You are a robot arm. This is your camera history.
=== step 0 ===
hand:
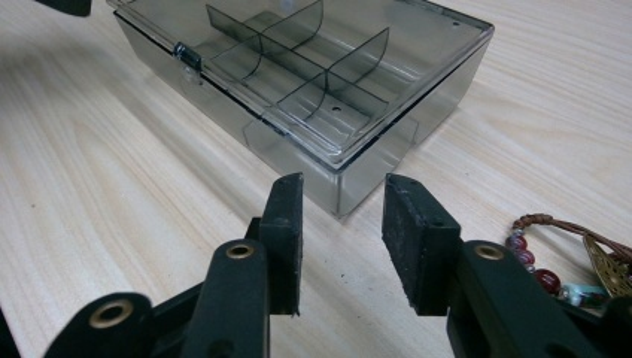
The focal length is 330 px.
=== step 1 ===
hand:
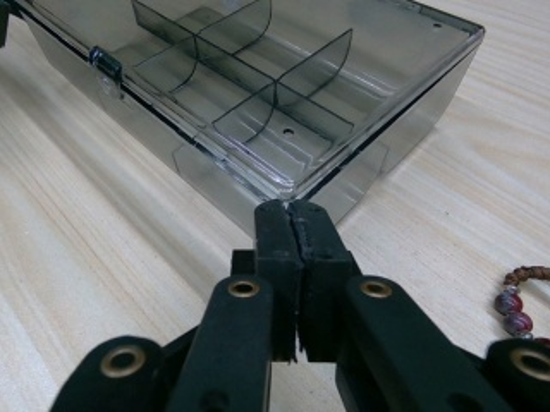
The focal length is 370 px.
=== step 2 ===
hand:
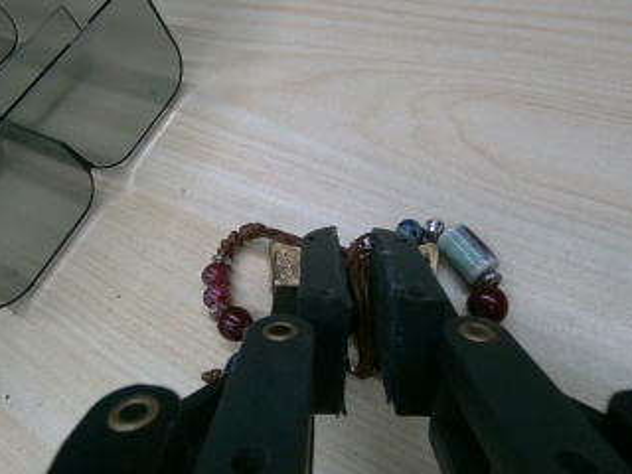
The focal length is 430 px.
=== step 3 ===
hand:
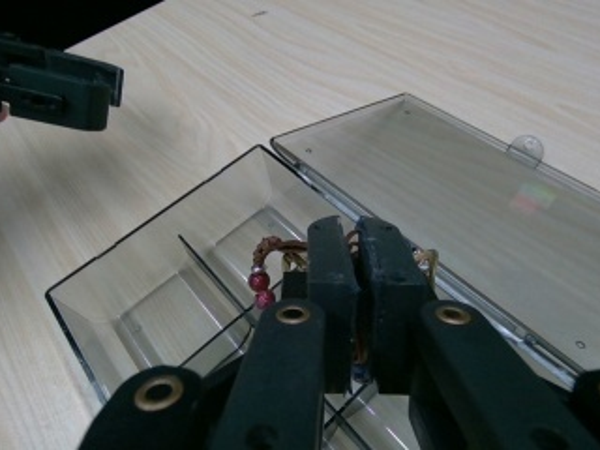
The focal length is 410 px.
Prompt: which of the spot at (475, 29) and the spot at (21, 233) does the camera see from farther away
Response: spot at (475, 29)

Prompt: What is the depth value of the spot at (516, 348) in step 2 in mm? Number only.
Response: 64

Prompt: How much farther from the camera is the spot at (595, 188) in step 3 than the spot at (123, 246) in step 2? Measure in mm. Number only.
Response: 72

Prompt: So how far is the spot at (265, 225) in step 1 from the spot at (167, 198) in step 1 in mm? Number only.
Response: 96

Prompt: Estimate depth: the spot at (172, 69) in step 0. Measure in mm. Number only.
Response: 185

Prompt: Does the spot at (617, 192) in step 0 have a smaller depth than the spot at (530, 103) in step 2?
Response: No

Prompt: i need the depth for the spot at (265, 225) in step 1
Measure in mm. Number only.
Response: 85

